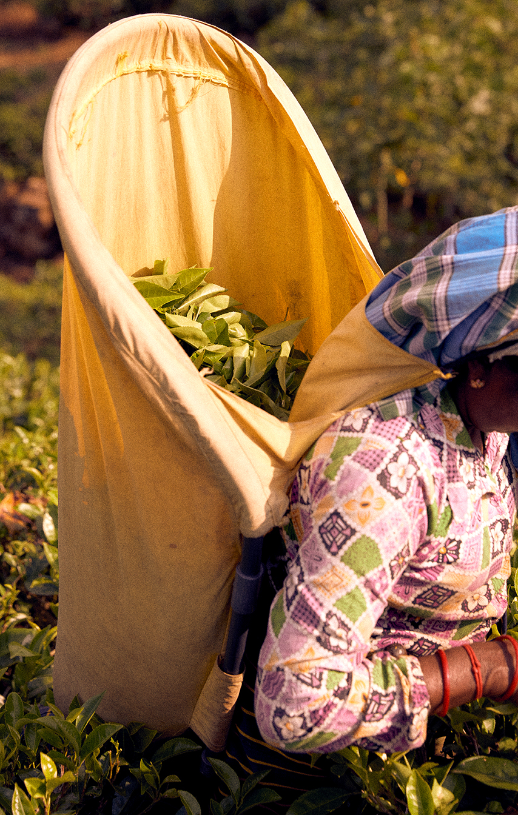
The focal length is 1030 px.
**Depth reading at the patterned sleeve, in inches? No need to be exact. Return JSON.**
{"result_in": 36}

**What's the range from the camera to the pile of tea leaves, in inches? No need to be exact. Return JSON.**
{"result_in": 47}

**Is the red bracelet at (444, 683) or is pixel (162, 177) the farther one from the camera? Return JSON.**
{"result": "pixel (162, 177)"}

